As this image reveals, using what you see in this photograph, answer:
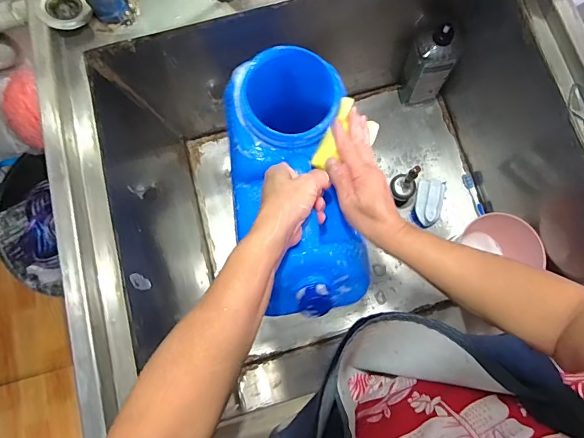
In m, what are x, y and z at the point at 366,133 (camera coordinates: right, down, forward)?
(0.095, -0.108, 0.485)

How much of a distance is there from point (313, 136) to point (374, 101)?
499 mm

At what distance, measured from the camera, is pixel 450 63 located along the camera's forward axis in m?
0.71

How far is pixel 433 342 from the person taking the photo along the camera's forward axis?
28.1 cm

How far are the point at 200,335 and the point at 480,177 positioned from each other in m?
0.73

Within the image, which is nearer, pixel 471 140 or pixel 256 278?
pixel 256 278

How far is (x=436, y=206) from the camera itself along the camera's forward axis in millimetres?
798

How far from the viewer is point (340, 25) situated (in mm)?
901

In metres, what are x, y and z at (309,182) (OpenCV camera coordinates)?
(0.021, -0.040, 0.420)

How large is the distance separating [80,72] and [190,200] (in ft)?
1.25

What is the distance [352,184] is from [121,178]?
62.6cm

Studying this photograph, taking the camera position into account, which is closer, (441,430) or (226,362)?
(441,430)

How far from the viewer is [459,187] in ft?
2.79

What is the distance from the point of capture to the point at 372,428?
285 mm

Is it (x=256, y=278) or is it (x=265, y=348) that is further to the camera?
(x=265, y=348)

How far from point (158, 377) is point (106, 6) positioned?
1.571 ft

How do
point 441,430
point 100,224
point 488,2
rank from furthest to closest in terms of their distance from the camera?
point 488,2
point 100,224
point 441,430

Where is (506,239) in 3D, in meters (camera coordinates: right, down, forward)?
(0.389, 0.037, 0.683)

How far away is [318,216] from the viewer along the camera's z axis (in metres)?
0.45

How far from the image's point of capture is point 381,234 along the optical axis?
439 mm

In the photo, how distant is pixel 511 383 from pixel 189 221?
759 millimetres

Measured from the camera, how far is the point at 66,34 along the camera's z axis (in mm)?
570

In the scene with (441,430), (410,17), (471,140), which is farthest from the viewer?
(471,140)
